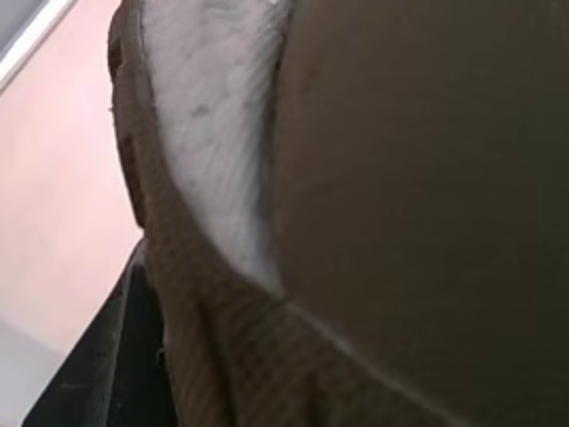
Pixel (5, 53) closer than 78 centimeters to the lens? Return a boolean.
false
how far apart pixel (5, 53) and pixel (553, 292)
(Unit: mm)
1006
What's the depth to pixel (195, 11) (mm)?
82
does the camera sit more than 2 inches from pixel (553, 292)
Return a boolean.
true
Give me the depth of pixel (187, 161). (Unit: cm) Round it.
7
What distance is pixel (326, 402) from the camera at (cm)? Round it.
7
